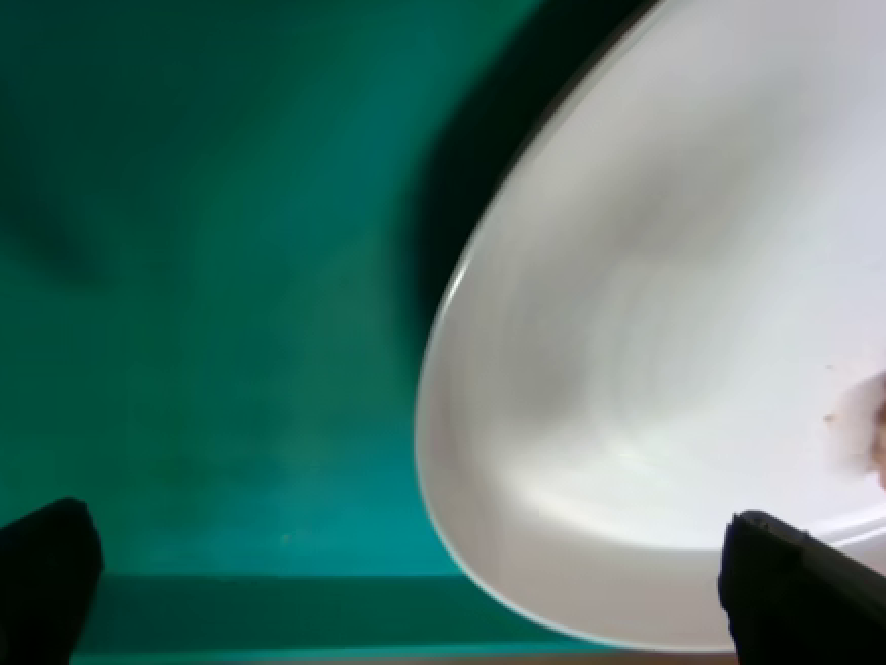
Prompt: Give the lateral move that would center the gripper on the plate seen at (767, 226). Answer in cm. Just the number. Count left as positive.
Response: -6.3

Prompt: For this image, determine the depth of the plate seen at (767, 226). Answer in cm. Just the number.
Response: 11.4

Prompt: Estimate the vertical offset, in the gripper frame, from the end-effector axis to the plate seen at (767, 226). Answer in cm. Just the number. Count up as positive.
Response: 3.4

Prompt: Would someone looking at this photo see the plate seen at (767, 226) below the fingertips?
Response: no

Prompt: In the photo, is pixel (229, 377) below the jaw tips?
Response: no

